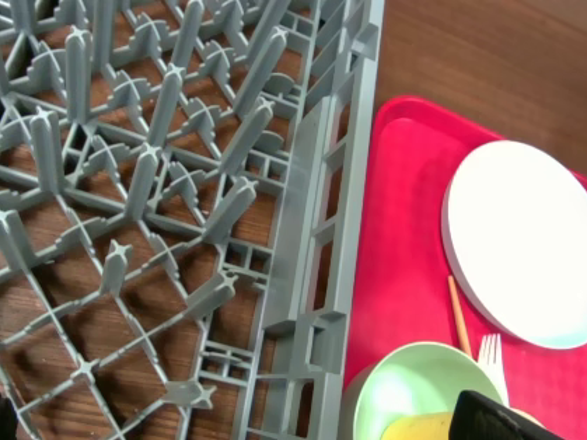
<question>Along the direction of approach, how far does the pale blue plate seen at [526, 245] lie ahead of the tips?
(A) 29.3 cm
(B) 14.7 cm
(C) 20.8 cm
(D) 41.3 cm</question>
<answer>(A) 29.3 cm</answer>
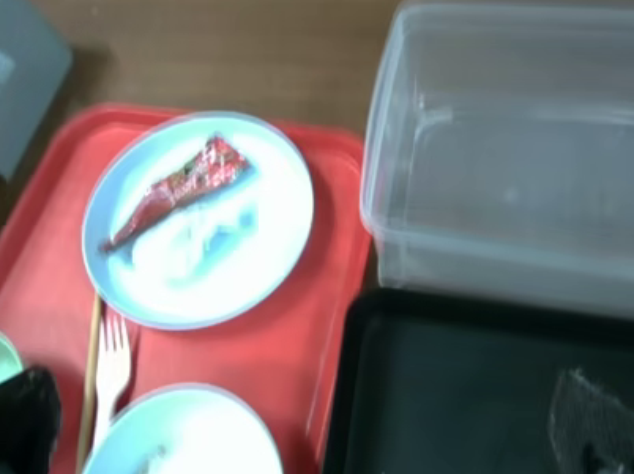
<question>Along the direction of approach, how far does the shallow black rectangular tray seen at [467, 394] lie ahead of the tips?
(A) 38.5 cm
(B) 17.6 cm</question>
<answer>(B) 17.6 cm</answer>
